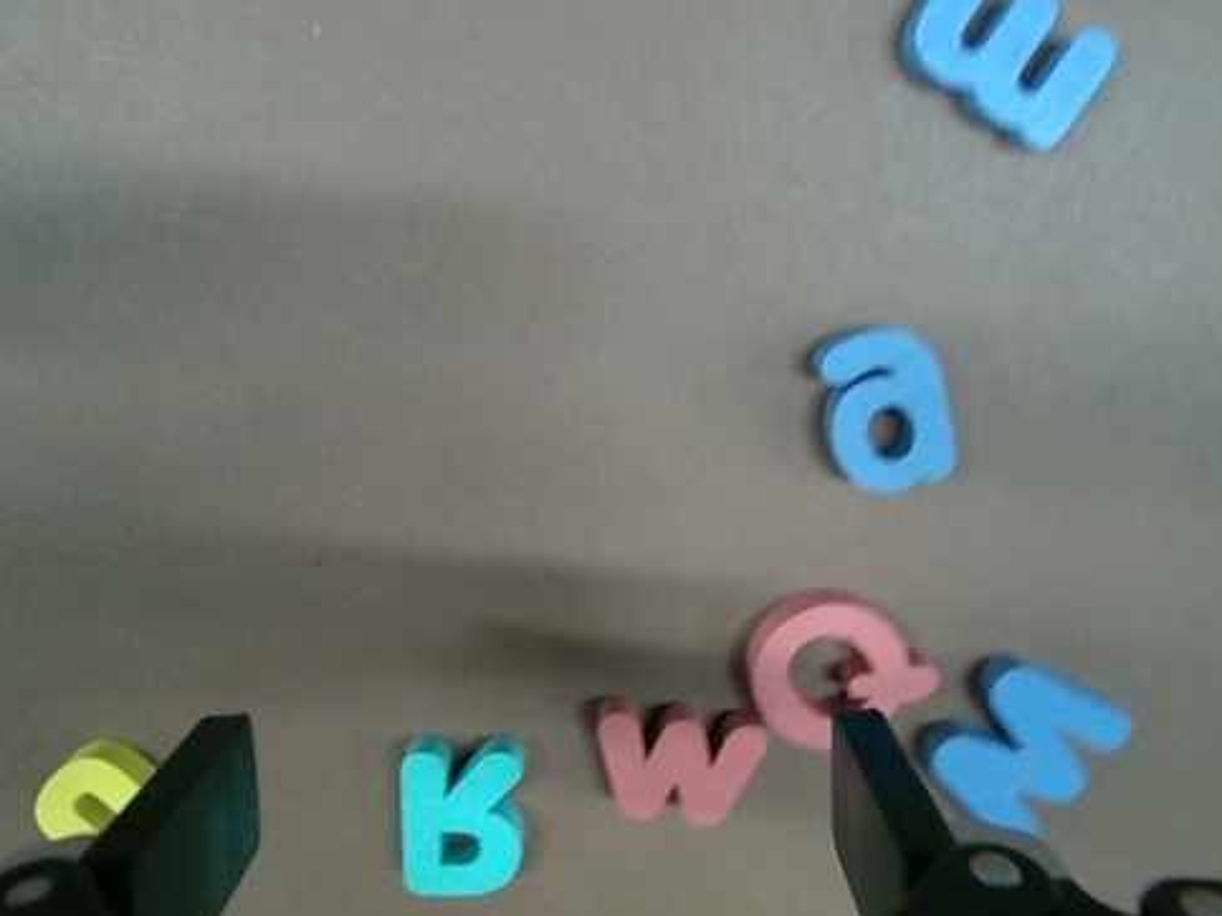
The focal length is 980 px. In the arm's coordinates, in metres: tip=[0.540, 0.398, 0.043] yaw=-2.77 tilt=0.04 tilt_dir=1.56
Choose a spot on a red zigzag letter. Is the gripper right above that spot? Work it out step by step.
Red zigzag letter: at (709, 775)
Where the gripper would land: (560, 616)
Offset right in the picture ~ 0.031 m
Offset up in the picture ~ -0.034 m
Picture right, in the arm's axes = (cos(yaw), sin(yaw)) = (cos(-2.77), sin(-2.77)) = (-0.932, -0.363)
Picture up, in the arm's axes = (-sin(yaw), cos(yaw)) = (0.363, -0.932)
Move = offset right * picture right + offset up * picture up = 0.031 * (-0.932, -0.363) + (-0.034) * (0.363, -0.932) = (-0.041, 0.020) m
New position = tip + move = (0.540, 0.398) + (-0.041, 0.020) = (0.499, 0.418) m
Distance to move = sqrt((-0.041)**2 + 0.020**2) = 0.046 m
Lined up (within 0.02 m)? 0.046 >= 0.02, so no
